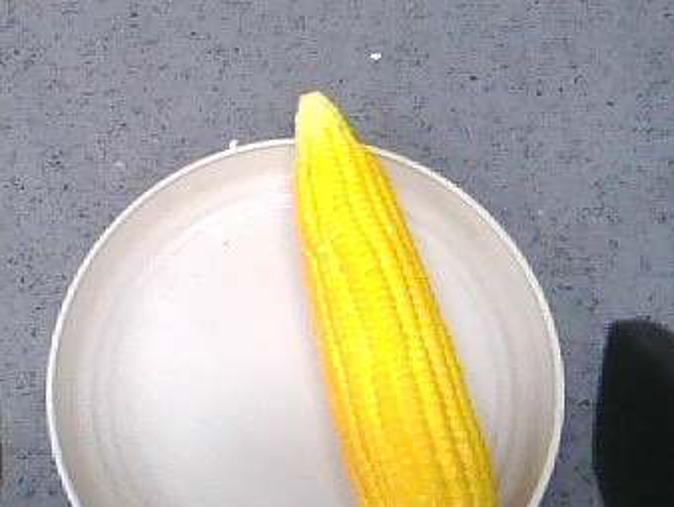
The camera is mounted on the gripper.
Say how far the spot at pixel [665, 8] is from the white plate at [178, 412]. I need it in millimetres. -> 306 mm
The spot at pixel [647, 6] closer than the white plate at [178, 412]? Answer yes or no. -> no
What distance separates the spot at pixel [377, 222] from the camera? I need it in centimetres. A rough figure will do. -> 38 cm
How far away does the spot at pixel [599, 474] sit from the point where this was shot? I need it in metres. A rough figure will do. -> 0.13 m
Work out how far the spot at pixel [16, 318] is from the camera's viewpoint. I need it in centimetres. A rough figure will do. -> 42 cm
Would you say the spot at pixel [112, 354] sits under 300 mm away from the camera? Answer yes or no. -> no
